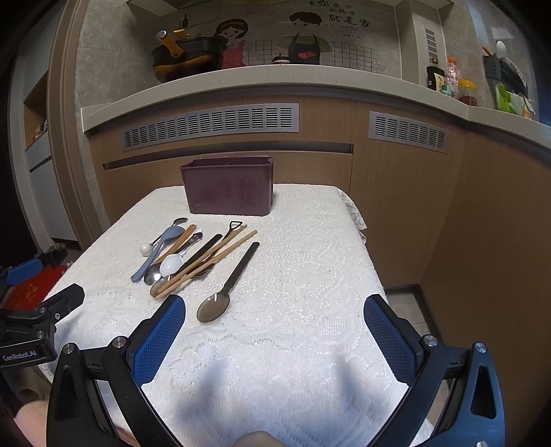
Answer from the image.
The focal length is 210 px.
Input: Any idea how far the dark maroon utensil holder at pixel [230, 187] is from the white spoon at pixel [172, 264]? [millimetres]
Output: About 187 millimetres.
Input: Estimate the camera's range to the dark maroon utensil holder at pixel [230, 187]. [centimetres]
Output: 40 centimetres or so.
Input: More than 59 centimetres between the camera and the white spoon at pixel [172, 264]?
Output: No
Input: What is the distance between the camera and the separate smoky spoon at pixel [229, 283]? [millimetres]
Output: The separate smoky spoon at pixel [229, 283] sits about 259 millimetres away.
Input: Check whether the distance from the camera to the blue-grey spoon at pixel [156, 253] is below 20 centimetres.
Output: No
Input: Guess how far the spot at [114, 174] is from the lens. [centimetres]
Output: 61 centimetres from the camera.
